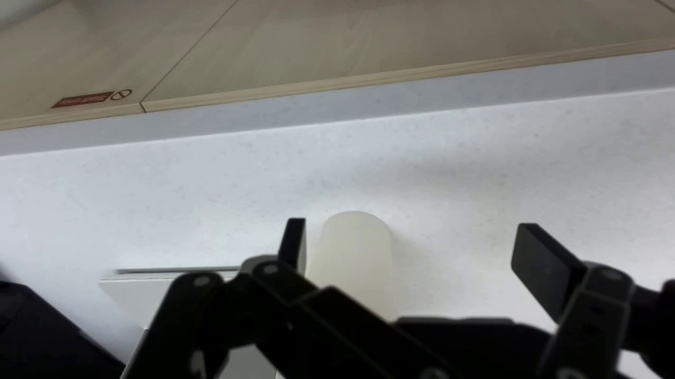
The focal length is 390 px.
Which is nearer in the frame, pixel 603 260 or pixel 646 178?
pixel 646 178

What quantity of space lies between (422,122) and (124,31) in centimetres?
60.3

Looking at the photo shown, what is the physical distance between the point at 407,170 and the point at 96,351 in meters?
0.541

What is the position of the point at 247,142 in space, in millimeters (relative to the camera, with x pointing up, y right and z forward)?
(36, -67, 282)

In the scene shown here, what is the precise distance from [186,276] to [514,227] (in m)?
0.275

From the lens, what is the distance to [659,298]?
0.365ft

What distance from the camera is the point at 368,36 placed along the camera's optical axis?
0.419m

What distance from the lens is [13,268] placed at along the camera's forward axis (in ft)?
1.438

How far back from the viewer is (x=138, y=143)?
29.5 cm

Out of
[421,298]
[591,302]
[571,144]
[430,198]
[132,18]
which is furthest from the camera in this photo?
[132,18]

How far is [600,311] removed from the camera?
0.299 feet

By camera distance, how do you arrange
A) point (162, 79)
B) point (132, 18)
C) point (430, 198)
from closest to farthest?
1. point (430, 198)
2. point (162, 79)
3. point (132, 18)

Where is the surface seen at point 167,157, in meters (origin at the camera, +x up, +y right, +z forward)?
(0.026, -0.133, 0.300)

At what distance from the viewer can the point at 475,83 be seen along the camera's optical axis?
26.6 cm

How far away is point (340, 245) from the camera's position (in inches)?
11.74

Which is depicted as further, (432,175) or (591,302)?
(432,175)

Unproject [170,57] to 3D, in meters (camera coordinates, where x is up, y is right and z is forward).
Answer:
(0.170, -0.212, 0.487)

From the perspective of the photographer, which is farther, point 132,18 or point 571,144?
point 132,18

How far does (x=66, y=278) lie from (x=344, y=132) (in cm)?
38.5

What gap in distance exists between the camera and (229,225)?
347mm

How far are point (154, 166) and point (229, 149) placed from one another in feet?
0.225

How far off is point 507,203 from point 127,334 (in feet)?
1.679

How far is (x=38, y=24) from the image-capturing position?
32.94 inches
